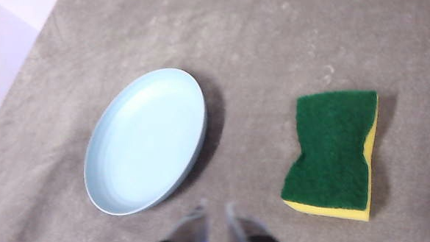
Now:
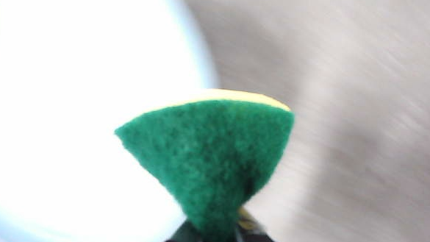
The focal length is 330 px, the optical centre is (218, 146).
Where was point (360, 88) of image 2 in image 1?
[285, 73]
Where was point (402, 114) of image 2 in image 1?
[313, 77]
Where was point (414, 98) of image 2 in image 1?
[319, 65]
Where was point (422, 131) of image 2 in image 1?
[328, 82]
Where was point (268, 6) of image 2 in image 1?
[223, 49]
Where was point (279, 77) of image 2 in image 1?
[236, 86]
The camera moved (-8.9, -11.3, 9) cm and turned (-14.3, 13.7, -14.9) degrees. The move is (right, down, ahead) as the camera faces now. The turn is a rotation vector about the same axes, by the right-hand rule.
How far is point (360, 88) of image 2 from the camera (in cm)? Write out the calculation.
Match in image 1: (285, 73)
Lens distortion: small
Without the rotation = (285, 73) rotated by (14.3, -13.7, 14.9) degrees = (236, -5)
Shift in x = 236 − 360 = -124 px
Pixels from centre = 236 − 218 = 18 px
Depth = (focal length × move right − pixels from centre × move ahead) / shift = (330 × (-8.9) − 18 × 9) / (-124) = (-2937 − 162) / (-124) = -3099 / (-124) = 25.0 cm
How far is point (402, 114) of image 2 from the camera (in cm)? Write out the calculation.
Match in image 1: (313, 77)
Lens distortion: small
Without the rotation = (313, 77) rotated by (14.3, -13.7, 14.9) degrees = (262, 9)
Shift in x = 262 − 402 = -140 px
Pixels from centre = 262 − 218 = 44 px
Depth = (focal length × move right − pixels from centre × move ahead) / shift = (330 × (-8.9) − 44 × 9) / (-140) = (-2937 − 396) / (-140) = -3333 / (-140) = 23.8 cm
